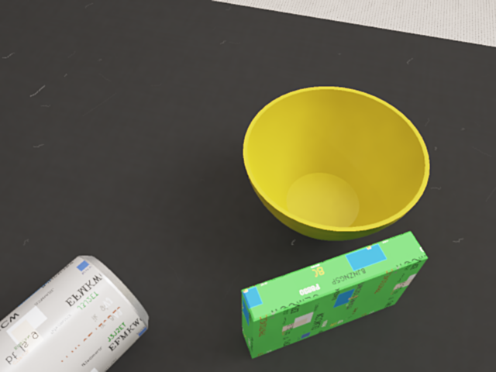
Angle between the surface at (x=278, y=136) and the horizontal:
65 degrees
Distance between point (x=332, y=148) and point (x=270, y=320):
5.7 inches
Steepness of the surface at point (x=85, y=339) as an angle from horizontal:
42 degrees
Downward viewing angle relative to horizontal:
55 degrees
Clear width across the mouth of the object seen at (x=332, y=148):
4.0 inches
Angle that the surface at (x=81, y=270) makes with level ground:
19 degrees
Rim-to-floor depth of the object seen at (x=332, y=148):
2.1 inches
